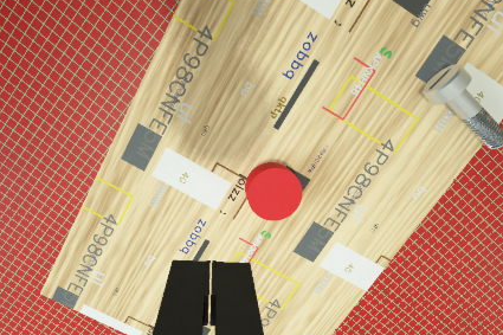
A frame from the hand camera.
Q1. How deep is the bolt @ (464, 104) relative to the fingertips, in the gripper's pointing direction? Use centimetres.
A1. The bolt @ (464, 104): 23.6 cm.

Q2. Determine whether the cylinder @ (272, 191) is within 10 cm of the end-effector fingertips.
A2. No

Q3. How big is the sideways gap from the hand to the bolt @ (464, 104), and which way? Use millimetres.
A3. Probably 244 mm right.

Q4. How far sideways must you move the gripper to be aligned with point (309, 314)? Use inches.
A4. Around 4.8 in right.

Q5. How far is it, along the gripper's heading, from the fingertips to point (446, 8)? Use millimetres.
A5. It's 265 mm.

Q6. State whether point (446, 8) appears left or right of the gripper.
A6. I'm going with right.

